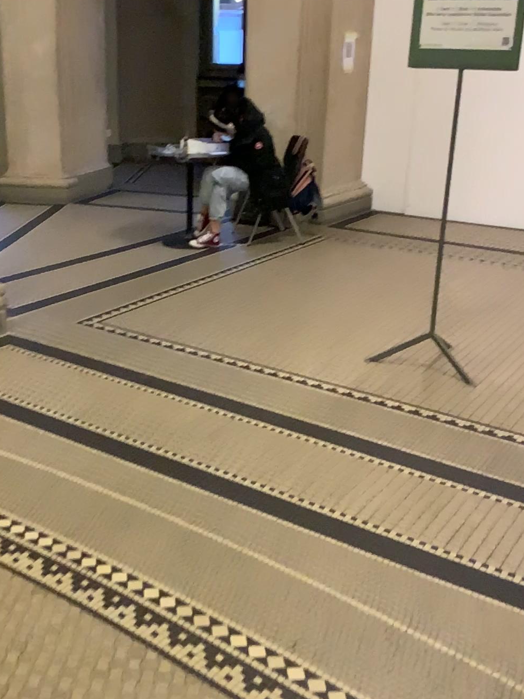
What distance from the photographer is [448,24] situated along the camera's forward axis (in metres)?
3.76

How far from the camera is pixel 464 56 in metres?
3.76

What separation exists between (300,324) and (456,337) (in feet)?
2.79

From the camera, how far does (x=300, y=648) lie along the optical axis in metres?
2.27

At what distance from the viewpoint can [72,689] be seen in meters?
2.09

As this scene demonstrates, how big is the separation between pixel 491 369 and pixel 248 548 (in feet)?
6.63

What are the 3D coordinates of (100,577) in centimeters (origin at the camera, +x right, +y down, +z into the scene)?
(-48, 67, 251)

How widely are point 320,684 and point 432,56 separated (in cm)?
281

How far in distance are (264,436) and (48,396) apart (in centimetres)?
99

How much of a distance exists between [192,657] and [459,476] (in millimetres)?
1379

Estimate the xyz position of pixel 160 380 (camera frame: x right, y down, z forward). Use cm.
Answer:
(-47, 15, 394)

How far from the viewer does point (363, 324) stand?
4793mm

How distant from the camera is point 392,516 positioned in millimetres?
2917

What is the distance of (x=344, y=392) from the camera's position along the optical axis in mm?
3891

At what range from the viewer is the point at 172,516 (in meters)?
2.85

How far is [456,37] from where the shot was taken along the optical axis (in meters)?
3.76

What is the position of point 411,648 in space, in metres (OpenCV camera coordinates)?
(0.39, 0.78, 2.29)
